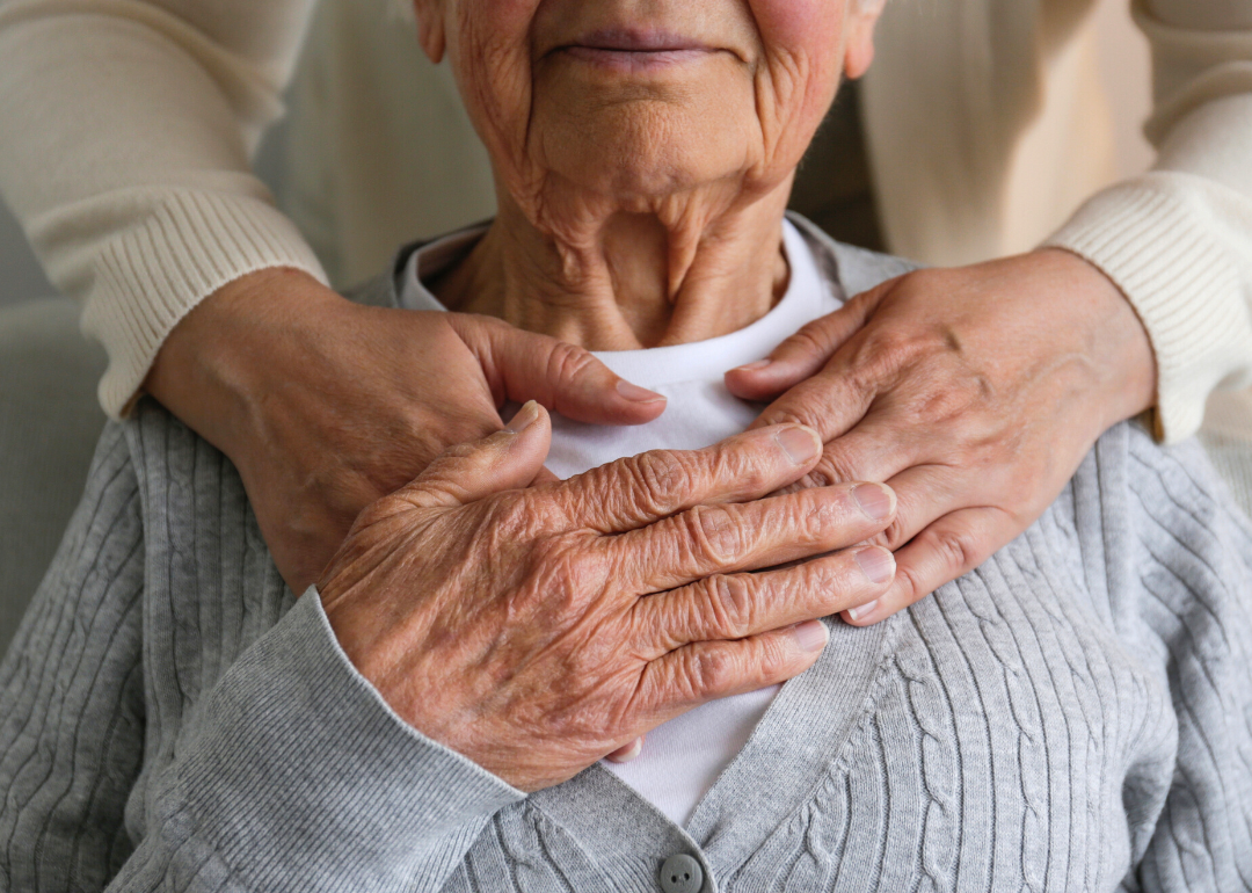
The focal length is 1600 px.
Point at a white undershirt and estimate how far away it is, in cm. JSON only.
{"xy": [679, 427], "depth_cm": 50.9}
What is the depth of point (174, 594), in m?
0.515
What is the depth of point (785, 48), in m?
0.479
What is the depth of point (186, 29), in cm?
62.1
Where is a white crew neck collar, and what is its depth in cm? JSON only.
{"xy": [672, 356], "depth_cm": 52.1}
